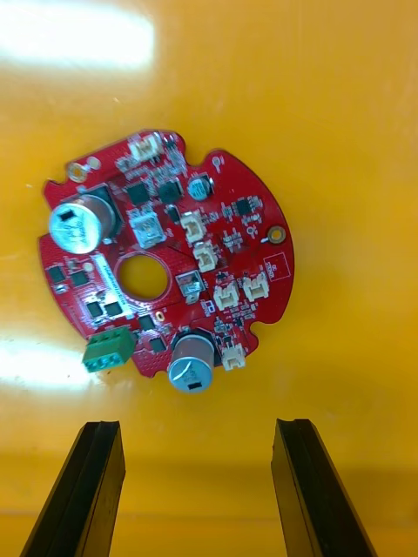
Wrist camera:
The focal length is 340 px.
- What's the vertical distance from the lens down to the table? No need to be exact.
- The lens's height over the table is 12 cm.
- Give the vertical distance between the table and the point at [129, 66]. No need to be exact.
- Measured up from the table, the point at [129, 66] is at 0 cm.
